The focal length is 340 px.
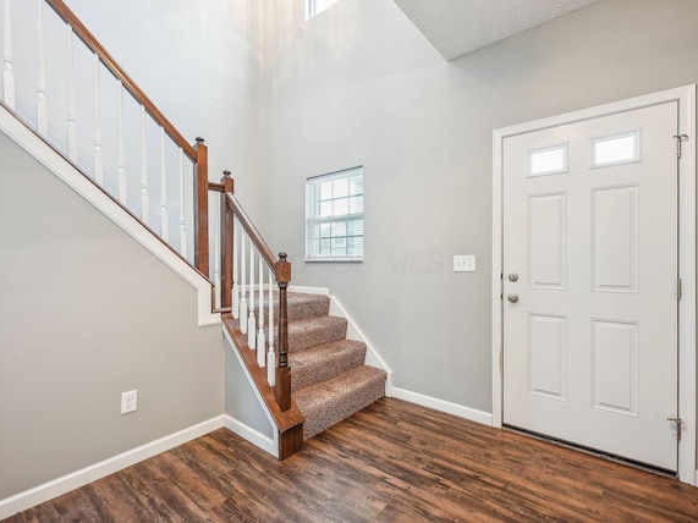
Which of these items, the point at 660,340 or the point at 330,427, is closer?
the point at 660,340

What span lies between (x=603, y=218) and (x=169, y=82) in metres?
3.85

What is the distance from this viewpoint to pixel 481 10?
1979 millimetres

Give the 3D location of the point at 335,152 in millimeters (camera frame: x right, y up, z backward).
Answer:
(-121, 1071, -3298)

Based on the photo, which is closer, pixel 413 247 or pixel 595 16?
pixel 595 16

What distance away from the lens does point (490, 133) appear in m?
2.30

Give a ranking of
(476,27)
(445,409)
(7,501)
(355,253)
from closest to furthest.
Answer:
(7,501), (476,27), (445,409), (355,253)

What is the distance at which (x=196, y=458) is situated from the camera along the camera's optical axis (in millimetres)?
2040

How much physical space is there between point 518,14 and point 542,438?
2.66 m

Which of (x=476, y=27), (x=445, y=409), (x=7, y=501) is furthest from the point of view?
(x=445, y=409)

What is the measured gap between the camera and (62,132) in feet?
9.31

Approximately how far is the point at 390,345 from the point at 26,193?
98.0 inches

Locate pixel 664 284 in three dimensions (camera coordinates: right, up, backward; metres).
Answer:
(1.70, -0.12, -1.72)

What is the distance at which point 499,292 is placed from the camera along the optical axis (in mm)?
2280

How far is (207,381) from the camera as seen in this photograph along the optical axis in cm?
235

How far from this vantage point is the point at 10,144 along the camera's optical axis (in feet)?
5.50

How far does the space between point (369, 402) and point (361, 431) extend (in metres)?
0.44

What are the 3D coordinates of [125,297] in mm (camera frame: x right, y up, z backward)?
(-1278, -208, -1998)

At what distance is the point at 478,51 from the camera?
2346 millimetres

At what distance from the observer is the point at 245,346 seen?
7.49 ft

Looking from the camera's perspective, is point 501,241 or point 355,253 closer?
point 501,241

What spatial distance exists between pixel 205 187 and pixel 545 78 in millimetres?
2364

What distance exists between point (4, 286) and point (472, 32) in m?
2.97
